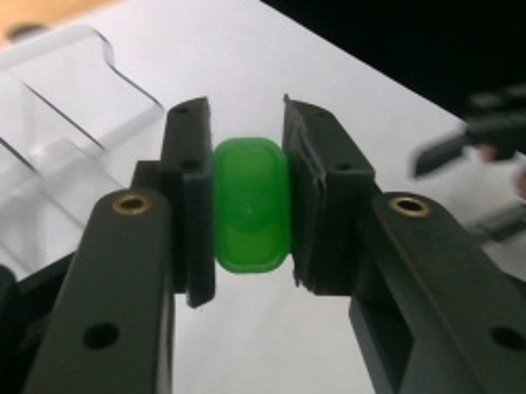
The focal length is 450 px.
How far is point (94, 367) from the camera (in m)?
0.049
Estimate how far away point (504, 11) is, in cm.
77.2
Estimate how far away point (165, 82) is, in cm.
39.7
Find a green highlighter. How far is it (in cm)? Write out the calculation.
Position in the image: (253, 228)
Opposite edges: (252, 138), (252, 272)
Span in the image = 272 − 138 = 134 px
Physical span ≈ 3.0 cm
Depth = focal length × physical span ÷ span in the image = 450 × 3.0 ÷ 134 = 10.1 cm
